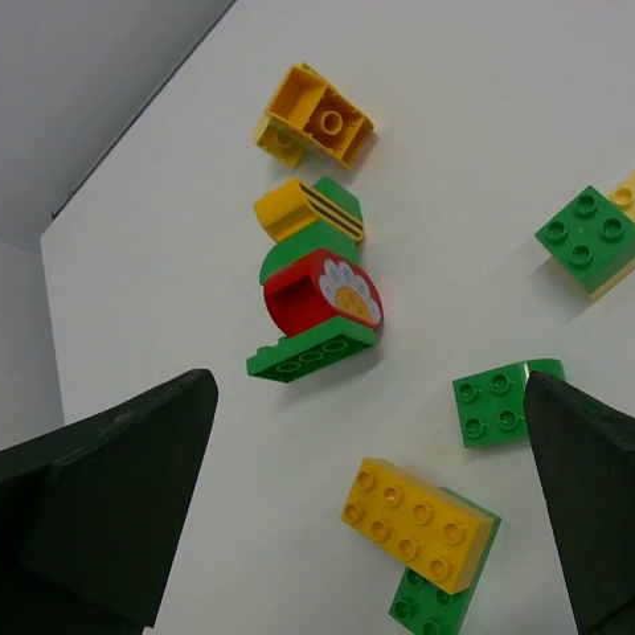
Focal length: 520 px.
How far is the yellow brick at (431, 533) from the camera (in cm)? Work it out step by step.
Real size ≈ 6.5 cm
Endpoints: (351, 490), (479, 559)
Size in pixels = √((479 - 351)² + (559 - 490)²) = 145 px
Depth = focal length × real size / size in pixels = 520 × 6.5 / 145 = 23.3 cm
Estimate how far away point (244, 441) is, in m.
0.33
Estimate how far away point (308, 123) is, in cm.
30.5
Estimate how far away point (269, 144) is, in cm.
34.9
